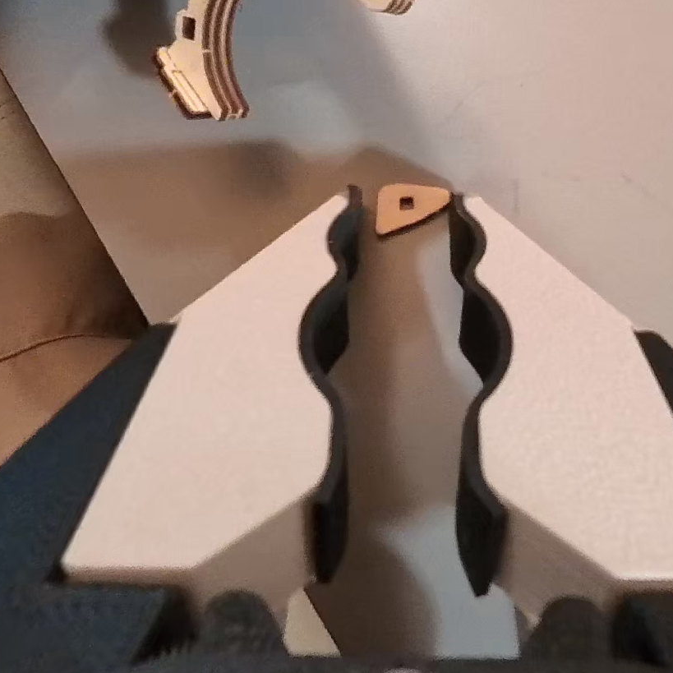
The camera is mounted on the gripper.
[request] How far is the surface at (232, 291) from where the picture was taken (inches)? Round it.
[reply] 4 in.
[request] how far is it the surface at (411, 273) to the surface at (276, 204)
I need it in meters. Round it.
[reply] 0.04 m.
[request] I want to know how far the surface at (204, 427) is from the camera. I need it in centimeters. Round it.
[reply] 8 cm.
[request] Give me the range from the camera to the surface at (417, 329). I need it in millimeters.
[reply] 151 mm.
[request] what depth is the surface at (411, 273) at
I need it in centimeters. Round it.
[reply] 15 cm.
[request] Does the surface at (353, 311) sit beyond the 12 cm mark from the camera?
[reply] Yes.
